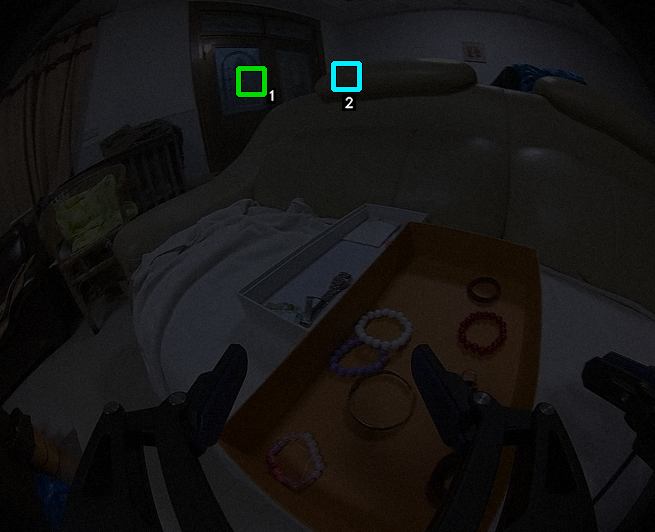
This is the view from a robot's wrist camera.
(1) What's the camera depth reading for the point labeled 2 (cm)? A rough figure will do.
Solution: approx. 59cm
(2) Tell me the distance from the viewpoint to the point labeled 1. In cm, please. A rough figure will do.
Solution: approx. 230cm
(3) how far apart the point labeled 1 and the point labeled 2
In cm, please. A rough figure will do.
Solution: approx. 271cm
